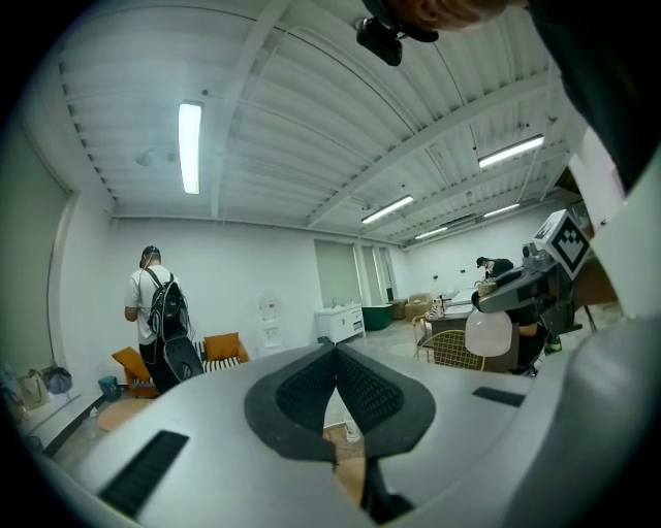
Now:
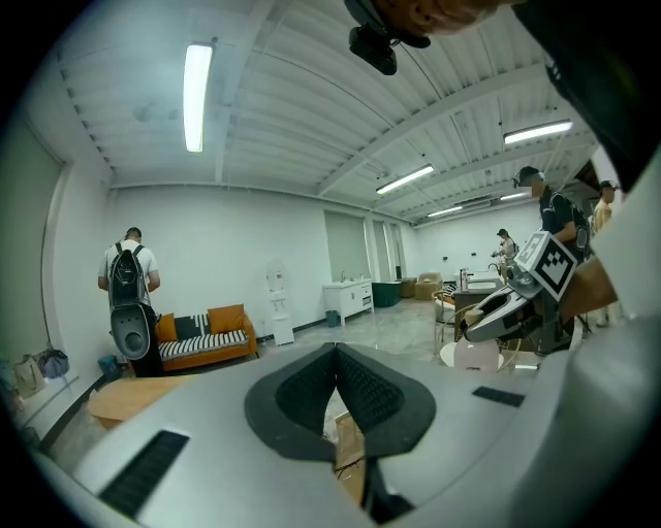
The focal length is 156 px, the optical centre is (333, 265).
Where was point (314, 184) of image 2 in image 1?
[304, 216]
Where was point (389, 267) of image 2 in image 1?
[380, 290]
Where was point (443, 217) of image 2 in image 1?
[430, 237]
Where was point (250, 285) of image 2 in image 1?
[244, 314]
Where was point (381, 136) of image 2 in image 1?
[362, 173]
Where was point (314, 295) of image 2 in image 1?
[306, 322]
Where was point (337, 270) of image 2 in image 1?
[328, 297]
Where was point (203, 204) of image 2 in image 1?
[201, 238]
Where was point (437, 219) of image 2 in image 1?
[424, 240]
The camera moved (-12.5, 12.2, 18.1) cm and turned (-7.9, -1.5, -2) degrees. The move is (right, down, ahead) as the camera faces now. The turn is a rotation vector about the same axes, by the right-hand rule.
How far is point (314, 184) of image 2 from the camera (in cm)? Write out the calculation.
Same point in image 1: (304, 216)
Lens distortion: too large to triangulate
Depth ≈ 302.1 cm
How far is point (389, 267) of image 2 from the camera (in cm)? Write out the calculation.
Same point in image 1: (380, 290)
Lens distortion: small
Without the rotation = (380, 290) rotated by (7.9, 1.5, 2) degrees = (383, 270)
Parallax in x = 383 − 389 = -6 px, too small to triangulate
Depth ≈ 483.4 cm
